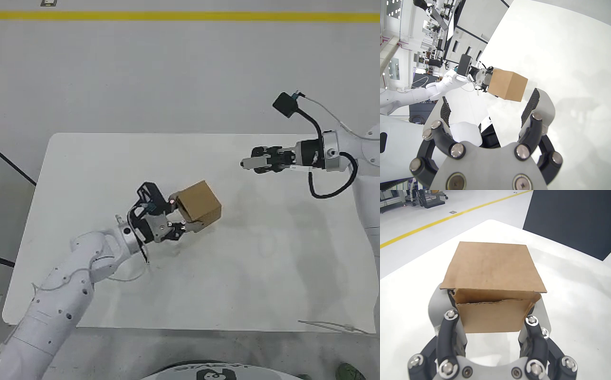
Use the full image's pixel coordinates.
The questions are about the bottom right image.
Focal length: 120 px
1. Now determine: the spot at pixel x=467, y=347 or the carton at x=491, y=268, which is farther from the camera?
the spot at pixel x=467, y=347
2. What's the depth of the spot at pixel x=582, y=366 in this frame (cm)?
20.8 cm
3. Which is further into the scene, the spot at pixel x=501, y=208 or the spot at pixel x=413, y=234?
the spot at pixel x=501, y=208
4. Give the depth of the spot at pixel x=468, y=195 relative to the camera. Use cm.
329.4 cm
